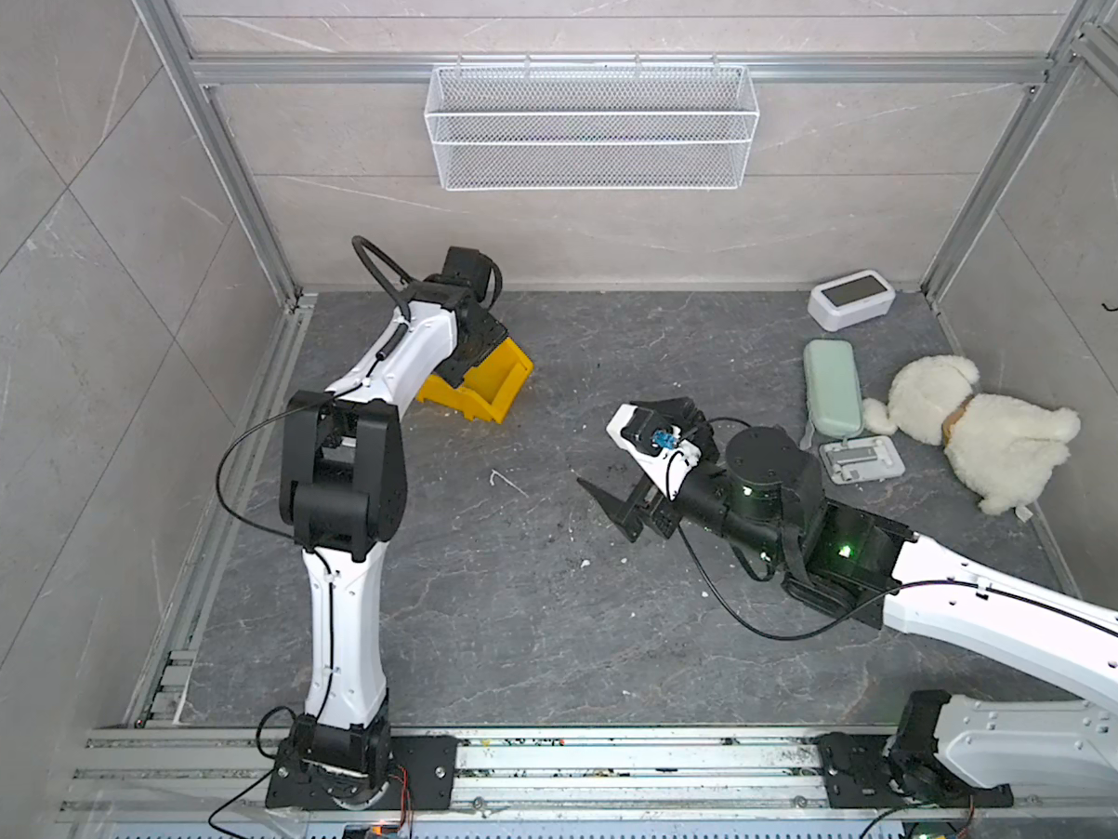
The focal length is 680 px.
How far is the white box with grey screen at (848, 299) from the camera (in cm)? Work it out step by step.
Physical span ≈ 15.6 cm
Endpoints: (807, 313), (890, 285)
Apparent span = √((890 − 807)² + (313 − 285)²) = 88 px
Depth = focal length × physical span / apparent span = 680 × 15.6 / 88 = 120.5 cm
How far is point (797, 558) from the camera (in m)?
0.542
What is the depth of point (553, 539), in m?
0.929
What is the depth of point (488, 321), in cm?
94.0
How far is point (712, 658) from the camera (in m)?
0.832
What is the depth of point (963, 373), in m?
0.998
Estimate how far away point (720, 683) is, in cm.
81.5
